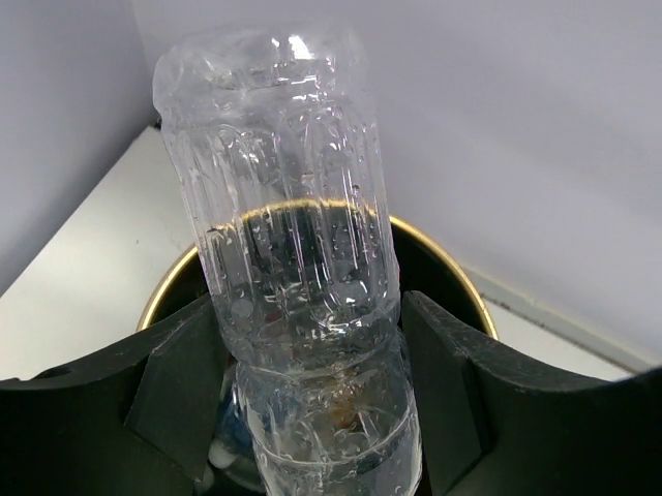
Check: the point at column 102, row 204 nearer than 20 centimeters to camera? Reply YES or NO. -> NO.
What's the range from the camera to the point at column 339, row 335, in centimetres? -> 13.1 centimeters.
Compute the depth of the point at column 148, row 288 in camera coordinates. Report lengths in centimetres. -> 47.9 centimeters.
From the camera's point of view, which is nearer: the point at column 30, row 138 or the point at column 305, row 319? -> The point at column 305, row 319.
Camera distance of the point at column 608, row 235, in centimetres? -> 43.1 centimeters.
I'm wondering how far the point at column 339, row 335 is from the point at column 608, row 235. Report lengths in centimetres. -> 42.2 centimeters.
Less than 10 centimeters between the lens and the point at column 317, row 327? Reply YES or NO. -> NO.
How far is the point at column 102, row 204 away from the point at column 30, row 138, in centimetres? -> 11.2 centimeters.
